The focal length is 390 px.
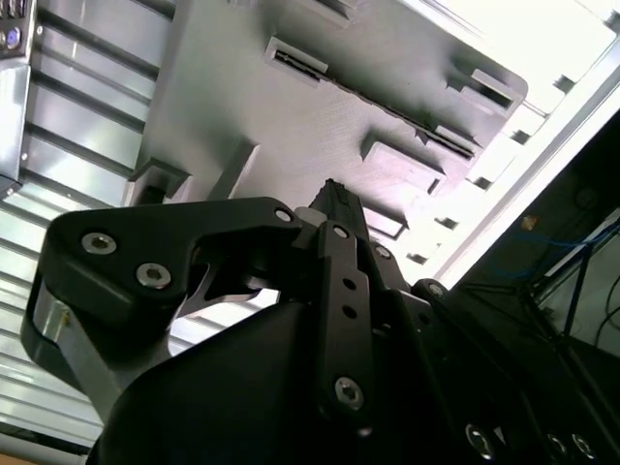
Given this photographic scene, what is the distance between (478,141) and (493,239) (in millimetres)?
88

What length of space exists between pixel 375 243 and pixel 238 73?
0.532 feet

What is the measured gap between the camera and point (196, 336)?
14.92 inches

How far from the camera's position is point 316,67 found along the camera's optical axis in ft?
0.708

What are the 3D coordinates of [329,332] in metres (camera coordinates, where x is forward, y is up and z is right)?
(0.077, -0.021, 0.004)

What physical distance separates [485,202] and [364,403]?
0.859ft

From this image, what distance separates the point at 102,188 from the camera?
297 millimetres

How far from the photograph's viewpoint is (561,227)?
118.0 centimetres

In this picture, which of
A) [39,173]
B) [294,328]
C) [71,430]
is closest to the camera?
[294,328]

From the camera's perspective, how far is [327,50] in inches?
9.18

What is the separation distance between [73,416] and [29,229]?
26.9cm

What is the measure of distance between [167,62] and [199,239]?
7.71 inches

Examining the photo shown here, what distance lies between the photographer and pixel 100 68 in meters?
0.250

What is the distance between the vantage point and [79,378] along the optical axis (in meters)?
0.075

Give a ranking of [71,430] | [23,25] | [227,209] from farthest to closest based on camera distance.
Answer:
[71,430]
[23,25]
[227,209]

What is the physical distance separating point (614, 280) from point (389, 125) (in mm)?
1287

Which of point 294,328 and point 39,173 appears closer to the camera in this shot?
point 294,328

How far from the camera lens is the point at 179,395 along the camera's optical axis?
0.059m

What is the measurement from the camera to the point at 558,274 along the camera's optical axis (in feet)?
3.870

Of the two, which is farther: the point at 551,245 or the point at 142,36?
the point at 551,245

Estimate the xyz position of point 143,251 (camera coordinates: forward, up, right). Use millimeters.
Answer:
(80, -5, -34)

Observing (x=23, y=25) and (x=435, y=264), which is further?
(x=435, y=264)

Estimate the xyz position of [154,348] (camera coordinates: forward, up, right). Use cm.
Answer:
(7.5, -2.3, -3.0)
